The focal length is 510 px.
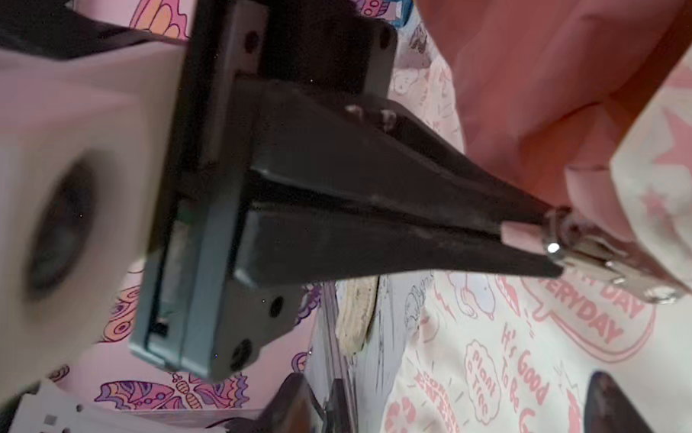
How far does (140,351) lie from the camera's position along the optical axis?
15.1 centimetres

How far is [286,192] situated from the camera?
13.1 cm

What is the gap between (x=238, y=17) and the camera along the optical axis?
13.5cm

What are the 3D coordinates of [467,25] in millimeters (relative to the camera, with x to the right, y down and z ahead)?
(45, -65, 178)

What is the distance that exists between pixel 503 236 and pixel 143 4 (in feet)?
2.216

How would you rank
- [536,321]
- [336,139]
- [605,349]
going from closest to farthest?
[336,139] < [605,349] < [536,321]

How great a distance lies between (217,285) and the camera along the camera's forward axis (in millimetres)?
136

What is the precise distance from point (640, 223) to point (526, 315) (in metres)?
0.180

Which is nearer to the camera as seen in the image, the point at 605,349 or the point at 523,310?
the point at 605,349

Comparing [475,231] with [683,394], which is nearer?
[475,231]

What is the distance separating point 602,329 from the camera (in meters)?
0.203

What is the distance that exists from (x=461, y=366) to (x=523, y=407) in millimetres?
72

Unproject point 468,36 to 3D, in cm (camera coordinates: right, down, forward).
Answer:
(4.5, -6.1, 17.8)

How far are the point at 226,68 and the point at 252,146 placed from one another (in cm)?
2.3

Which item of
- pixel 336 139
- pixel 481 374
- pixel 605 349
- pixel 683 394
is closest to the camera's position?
pixel 336 139

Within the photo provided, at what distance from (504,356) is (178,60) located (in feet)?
0.739

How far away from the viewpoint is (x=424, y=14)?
0.183 meters

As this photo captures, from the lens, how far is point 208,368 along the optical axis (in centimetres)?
14.0

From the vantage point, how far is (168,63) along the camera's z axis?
0.133 metres

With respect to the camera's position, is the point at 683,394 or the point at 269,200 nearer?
the point at 269,200

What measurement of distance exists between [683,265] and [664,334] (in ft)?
0.347

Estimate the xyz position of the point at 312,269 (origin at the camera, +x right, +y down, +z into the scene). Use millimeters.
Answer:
(-7, 11, 131)

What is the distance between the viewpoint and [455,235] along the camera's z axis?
0.406 feet
